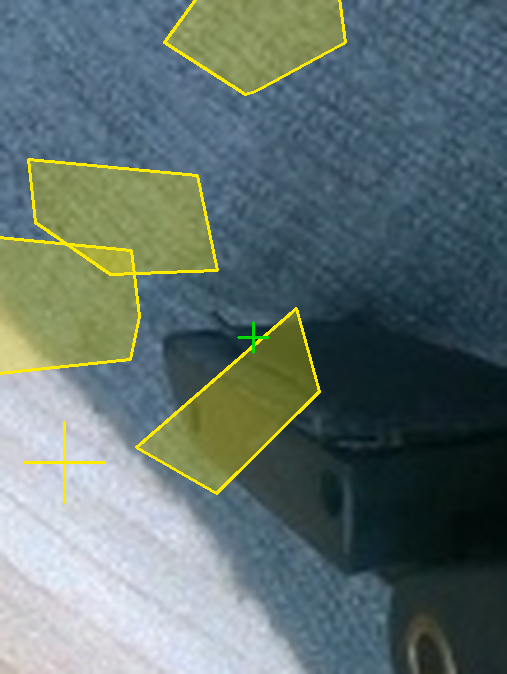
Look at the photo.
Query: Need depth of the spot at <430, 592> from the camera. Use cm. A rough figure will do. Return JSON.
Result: {"answer_cm": 7}
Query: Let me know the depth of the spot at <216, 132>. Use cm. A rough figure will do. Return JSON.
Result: {"answer_cm": 11}
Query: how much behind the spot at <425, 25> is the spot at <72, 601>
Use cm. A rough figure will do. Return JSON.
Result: {"answer_cm": 4}
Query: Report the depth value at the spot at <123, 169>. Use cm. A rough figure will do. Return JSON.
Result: {"answer_cm": 12}
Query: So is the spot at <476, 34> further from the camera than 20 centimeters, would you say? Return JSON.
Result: {"answer": false}
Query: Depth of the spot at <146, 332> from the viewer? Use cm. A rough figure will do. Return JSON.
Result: {"answer_cm": 12}
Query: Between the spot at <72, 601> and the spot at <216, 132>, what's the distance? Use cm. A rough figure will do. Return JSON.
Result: {"answer_cm": 6}
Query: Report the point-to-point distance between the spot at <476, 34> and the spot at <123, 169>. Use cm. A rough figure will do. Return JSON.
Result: {"answer_cm": 4}
